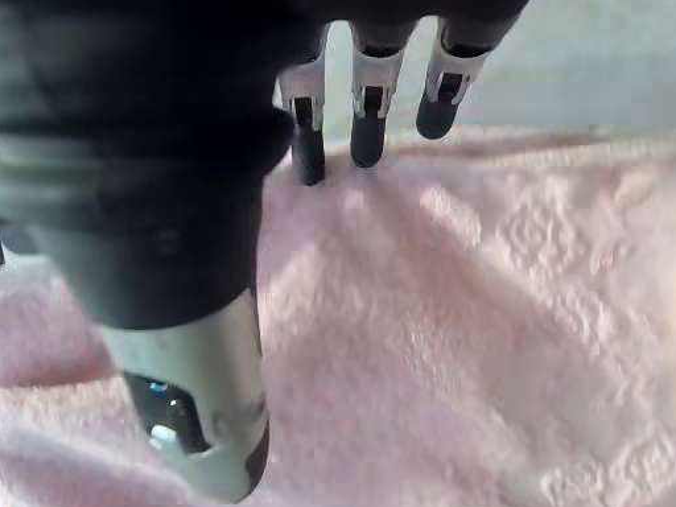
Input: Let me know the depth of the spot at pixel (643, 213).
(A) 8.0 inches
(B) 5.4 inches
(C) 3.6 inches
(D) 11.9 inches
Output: (A) 8.0 inches
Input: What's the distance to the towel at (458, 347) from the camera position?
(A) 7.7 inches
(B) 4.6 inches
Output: (A) 7.7 inches
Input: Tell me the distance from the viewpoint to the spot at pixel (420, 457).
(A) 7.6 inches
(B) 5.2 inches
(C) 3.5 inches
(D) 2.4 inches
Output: (A) 7.6 inches
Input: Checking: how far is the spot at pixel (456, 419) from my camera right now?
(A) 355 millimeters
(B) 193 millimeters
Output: (B) 193 millimeters
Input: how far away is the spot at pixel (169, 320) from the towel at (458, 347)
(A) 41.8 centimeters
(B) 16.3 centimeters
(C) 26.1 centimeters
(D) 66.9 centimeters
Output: (B) 16.3 centimeters
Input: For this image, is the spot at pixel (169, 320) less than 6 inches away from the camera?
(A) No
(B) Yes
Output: (B) Yes
